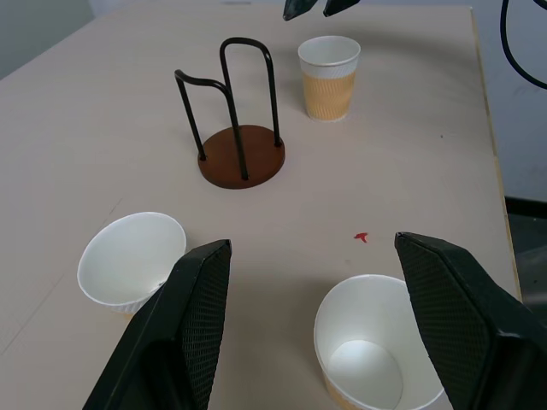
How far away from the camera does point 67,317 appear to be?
27.2cm

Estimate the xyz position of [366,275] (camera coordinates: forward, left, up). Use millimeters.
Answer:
(186, -51, -38)

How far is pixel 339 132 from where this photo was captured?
38.9 centimetres

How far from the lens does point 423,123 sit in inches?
15.29

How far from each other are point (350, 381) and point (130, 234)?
182 mm

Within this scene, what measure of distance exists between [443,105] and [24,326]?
1.587ft

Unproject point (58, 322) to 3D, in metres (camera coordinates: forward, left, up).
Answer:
(0.270, 0.175, -0.095)

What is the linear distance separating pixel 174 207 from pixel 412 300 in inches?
11.18

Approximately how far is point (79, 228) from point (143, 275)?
140 mm

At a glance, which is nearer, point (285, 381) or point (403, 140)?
point (285, 381)

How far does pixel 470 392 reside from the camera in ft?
0.219

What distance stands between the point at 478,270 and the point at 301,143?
32.4 cm

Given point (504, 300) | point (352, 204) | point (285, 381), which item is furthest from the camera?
point (352, 204)

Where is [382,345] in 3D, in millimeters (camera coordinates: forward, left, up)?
(223, -72, -93)

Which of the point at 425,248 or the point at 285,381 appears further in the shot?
the point at 285,381

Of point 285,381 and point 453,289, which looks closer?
point 453,289

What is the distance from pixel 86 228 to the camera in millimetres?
336

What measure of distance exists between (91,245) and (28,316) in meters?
0.115

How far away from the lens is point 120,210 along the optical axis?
0.346 m

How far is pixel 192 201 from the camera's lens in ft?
1.127

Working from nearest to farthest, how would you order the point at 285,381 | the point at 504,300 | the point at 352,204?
the point at 504,300 → the point at 285,381 → the point at 352,204

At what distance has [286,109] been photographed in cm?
42.4

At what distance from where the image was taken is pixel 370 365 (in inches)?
8.68
